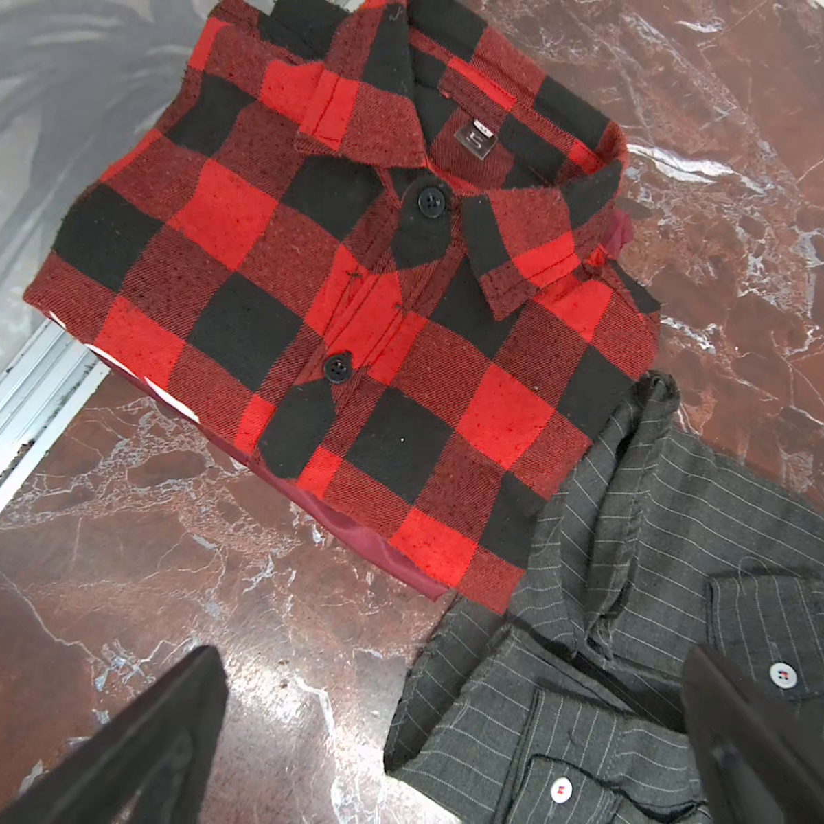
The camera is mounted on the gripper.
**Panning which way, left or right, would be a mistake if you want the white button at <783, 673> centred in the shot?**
Left

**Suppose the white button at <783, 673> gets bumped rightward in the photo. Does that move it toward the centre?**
No

